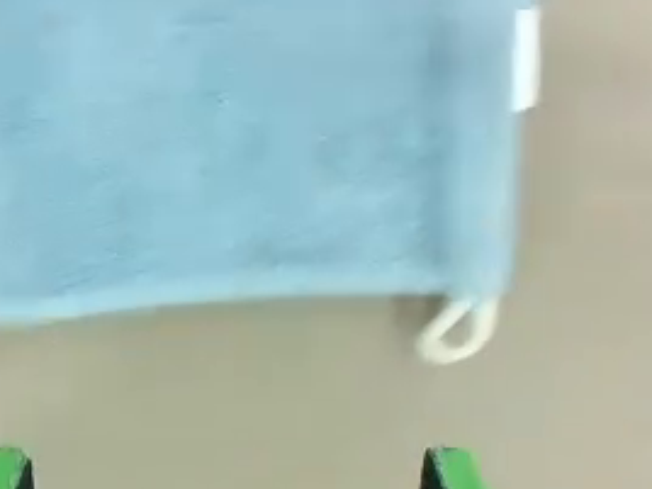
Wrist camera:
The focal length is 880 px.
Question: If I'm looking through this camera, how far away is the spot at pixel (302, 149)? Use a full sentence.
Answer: From where the picture was taken, the spot at pixel (302, 149) is about 25.8cm away.

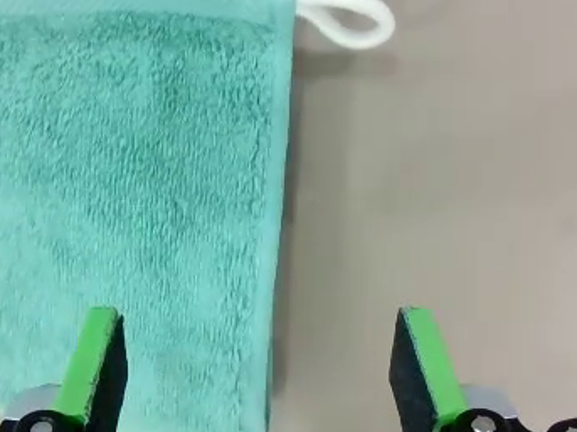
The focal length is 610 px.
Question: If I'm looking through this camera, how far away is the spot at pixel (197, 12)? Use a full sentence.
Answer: From where the picture was taken, the spot at pixel (197, 12) is about 17.8cm away.

